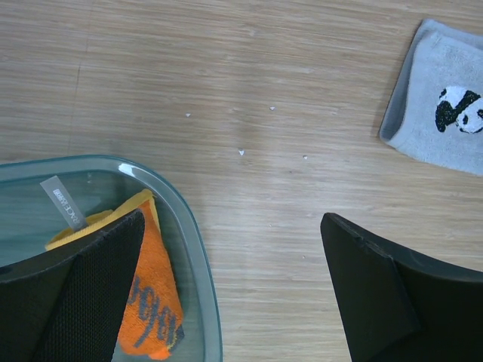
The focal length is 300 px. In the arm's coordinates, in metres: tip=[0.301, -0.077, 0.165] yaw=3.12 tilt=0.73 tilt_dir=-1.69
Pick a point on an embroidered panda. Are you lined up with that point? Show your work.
Embroidered panda: pixel (460, 105)
Spot straight below the gripper: (223, 178)
Gap right in the picture ~ 0.244 m
Gap up in the picture ~ 0.073 m
Picture right, in the arm's axes = (cos(yaw), sin(yaw)) = (cos(3.12), sin(3.12)) = (-1.000, 0.022)
Picture up, in the arm's axes = (-sin(yaw), cos(yaw)) = (-0.022, -1.000)
Move = gap right * picture right + gap up * picture up = 0.244 * (-1.000, 0.022) + 0.073 * (-0.022, -1.000) = (-0.246, -0.068) m
Goal = tip + move = (0.301, -0.077) + (-0.246, -0.068) = (0.055, -0.145) m
Length of the move = sqrt((-0.246)**2 + (-0.068)**2) = 0.255 m
Lined up (within 0.02 m)? 0.255 >= 0.02, so no
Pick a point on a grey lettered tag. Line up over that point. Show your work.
Grey lettered tag: pixel (53, 185)
Spot straight below the gripper: (223, 178)
Gap right in the picture ~ -0.126 m
Gap up in the picture ~ 0.006 m (measured in the arm's xy plane; from this camera angle, the point appears below the landing spot)
Picture right, in the arm's axes = (cos(yaw), sin(yaw)) = (cos(3.12), sin(3.12)) = (-1.000, 0.022)
Picture up, in the arm's axes = (-sin(yaw), cos(yaw)) = (-0.022, -1.000)
Move = gap right * picture right + gap up * picture up = -0.126 * (-1.000, 0.022) + 0.006 * (-0.022, -1.000) = (0.126, -0.009) m
Goal = tip + move = (0.301, -0.077) + (0.126, -0.009) = (0.427, -0.086) m
Length of the move = sqrt(0.126**2 + (-0.009)**2) = 0.126 m
Lined up to begin with (within 0.02 m)? 0.126 >= 0.02, so no
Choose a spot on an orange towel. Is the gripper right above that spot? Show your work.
Orange towel: pixel (152, 328)
Spot straight below the gripper: (223, 178)
Gap right in the picture ~ -0.065 m
Gap up in the picture ~ -0.124 m
Picture right, in the arm's axes = (cos(yaw), sin(yaw)) = (cos(3.12), sin(3.12)) = (-1.000, 0.022)
Picture up, in the arm's axes = (-sin(yaw), cos(yaw)) = (-0.022, -1.000)
Move = gap right * picture right + gap up * picture up = -0.065 * (-1.000, 0.022) + (-0.124) * (-0.022, -1.000) = (0.068, 0.123) m
Goal = tip + move = (0.301, -0.077) + (0.068, 0.123) = (0.369, 0.046) m
Length of the move = sqrt(0.068**2 + 0.123**2) = 0.141 m
Lined up (within 0.02 m)? 0.141 >= 0.02, so no
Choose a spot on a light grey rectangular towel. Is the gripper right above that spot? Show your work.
Light grey rectangular towel: pixel (433, 117)
Spot straight below the gripper: (223, 178)
Gap right in the picture ~ 0.216 m
Gap up in the picture ~ 0.062 m
Picture right, in the arm's axes = (cos(yaw), sin(yaw)) = (cos(3.12), sin(3.12)) = (-1.000, 0.022)
Picture up, in the arm's axes = (-sin(yaw), cos(yaw)) = (-0.022, -1.000)
Move = gap right * picture right + gap up * picture up = 0.216 * (-1.000, 0.022) + 0.062 * (-0.022, -1.000) = (-0.217, -0.057) m
Goal = tip + move = (0.301, -0.077) + (-0.217, -0.057) = (0.084, -0.134) m
Length of the move = sqrt((-0.217)**2 + (-0.057)**2) = 0.224 m
Lined up (within 0.02 m)? 0.224 >= 0.02, so no
